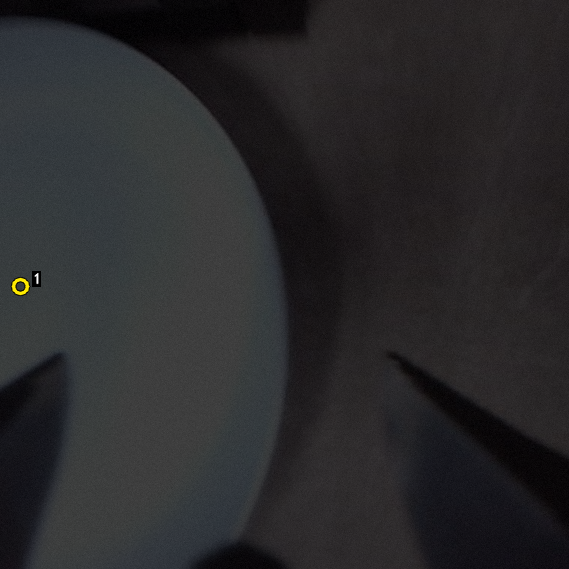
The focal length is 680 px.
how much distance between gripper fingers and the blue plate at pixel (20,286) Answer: About 5.3 inches
